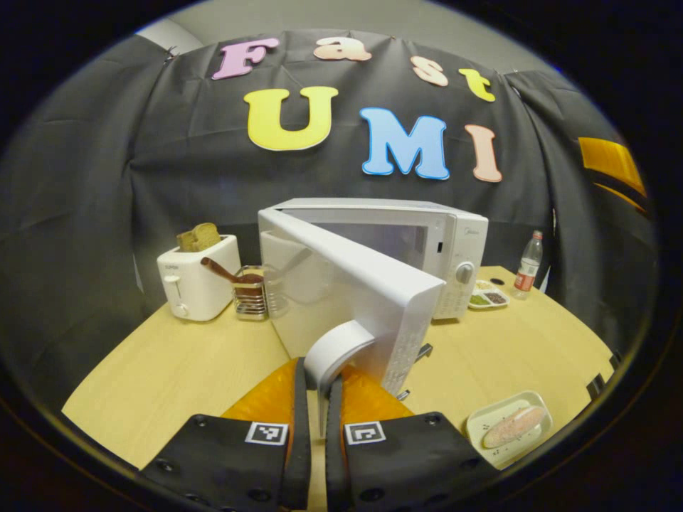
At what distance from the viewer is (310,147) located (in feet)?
2.322

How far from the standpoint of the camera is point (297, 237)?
0.203 m

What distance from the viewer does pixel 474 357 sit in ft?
1.142

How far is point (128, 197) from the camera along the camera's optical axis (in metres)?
0.545

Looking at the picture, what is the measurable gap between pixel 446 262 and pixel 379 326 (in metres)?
0.369

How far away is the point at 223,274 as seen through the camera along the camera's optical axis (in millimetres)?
410

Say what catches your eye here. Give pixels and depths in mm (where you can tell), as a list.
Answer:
- door (352, 298): 132 mm
- toaster (199, 284): 409 mm
- pale tray (480, 430)
- desk (182, 370): 274 mm
- microwave (423, 245): 442 mm
- food (514, 427)

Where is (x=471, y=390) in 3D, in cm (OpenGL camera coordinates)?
(22.4, -24.6, -26.7)

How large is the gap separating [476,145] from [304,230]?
994mm

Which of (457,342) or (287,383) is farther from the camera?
(457,342)

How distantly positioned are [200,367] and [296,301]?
0.257 metres

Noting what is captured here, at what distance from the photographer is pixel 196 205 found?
68.2 cm

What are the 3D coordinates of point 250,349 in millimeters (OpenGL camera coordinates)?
(-168, -201, -370)

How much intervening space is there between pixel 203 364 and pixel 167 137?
2.937 feet

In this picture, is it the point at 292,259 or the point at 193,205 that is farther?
the point at 193,205

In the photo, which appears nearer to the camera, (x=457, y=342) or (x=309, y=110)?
(x=457, y=342)

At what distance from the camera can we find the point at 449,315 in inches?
18.29

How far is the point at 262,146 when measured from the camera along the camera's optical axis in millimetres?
675
